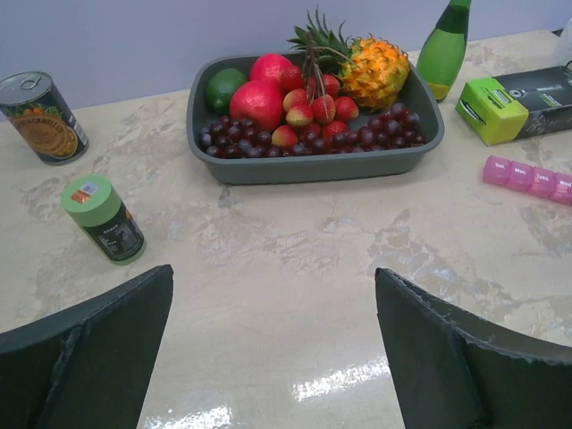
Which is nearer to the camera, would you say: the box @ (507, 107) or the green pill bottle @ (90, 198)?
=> the green pill bottle
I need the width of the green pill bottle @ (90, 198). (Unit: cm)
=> about 4.8 cm
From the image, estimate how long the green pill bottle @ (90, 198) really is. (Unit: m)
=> about 0.111 m
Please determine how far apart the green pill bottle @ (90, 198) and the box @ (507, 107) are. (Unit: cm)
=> about 56.2 cm
